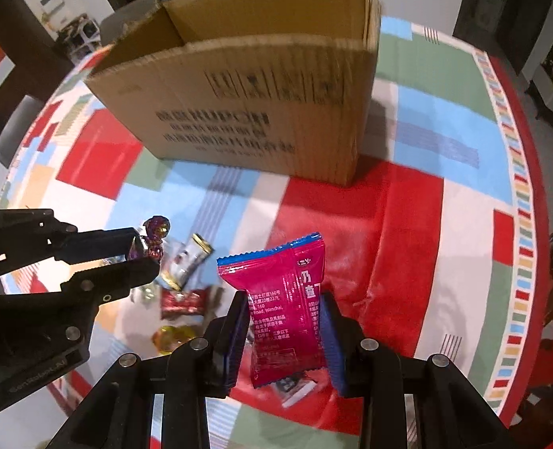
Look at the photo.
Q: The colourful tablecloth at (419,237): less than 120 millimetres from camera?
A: no
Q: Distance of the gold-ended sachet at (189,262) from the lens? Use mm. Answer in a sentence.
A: Relative to the camera, the gold-ended sachet at (189,262) sits at a depth of 218 millimetres.
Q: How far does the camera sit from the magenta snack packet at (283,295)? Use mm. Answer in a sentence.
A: Seen from the camera, the magenta snack packet at (283,295) lies at a depth of 113 millimetres.
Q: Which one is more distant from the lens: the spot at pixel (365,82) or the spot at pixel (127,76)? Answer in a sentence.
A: Given the spot at pixel (365,82) and the spot at pixel (127,76), the farther one from the lens is the spot at pixel (127,76).
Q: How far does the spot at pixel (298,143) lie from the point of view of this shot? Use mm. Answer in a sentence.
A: The photo places the spot at pixel (298,143) at a depth of 175 millimetres.
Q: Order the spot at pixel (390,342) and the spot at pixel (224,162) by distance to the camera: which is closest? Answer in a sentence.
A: The spot at pixel (390,342) and the spot at pixel (224,162) differ in depth, and the closer of them is the spot at pixel (390,342).
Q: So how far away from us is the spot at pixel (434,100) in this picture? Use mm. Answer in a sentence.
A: The spot at pixel (434,100) has a depth from the camera of 248 millimetres.
